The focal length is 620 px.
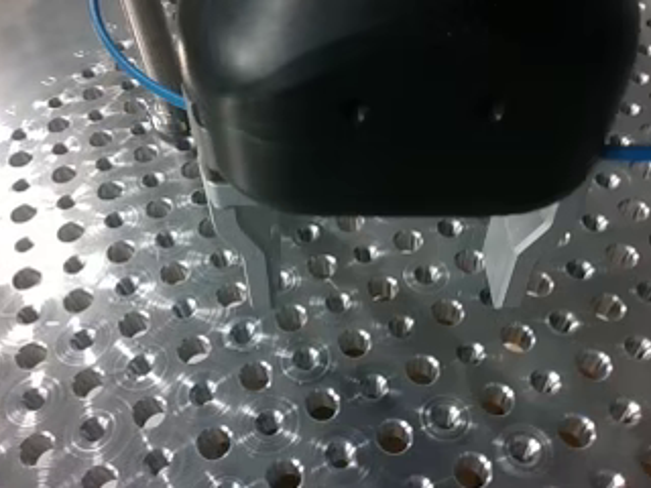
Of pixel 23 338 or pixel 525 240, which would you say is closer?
pixel 525 240

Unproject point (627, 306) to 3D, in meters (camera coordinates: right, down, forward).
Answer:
(0.085, 0.018, 0.173)

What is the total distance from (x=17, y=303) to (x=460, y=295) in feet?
0.430

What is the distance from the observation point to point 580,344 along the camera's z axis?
0.166 m

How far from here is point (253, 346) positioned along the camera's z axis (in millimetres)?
172

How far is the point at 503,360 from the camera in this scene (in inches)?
6.47

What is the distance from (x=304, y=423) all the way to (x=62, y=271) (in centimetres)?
9.2

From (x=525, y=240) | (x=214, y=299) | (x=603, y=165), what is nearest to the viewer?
(x=525, y=240)

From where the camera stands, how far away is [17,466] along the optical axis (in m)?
0.154

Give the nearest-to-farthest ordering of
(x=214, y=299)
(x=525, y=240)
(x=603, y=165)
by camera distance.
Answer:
(x=525, y=240), (x=214, y=299), (x=603, y=165)

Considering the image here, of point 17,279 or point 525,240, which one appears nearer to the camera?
point 525,240

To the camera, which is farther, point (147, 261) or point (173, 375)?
point (147, 261)

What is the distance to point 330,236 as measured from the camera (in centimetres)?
19.5

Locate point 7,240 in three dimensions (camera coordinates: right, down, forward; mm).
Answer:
(-102, -1, 202)

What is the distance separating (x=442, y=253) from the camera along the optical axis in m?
0.189

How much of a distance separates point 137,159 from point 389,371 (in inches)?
4.79

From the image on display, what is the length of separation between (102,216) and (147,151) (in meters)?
0.033

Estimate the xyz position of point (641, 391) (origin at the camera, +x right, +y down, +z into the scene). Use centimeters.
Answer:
(8.1, 3.8, 15.7)

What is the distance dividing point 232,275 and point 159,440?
0.174 ft

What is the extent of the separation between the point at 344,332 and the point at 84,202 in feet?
0.335

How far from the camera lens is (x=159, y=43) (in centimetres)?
20.6

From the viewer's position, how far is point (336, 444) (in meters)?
0.153

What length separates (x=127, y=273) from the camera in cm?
19.1
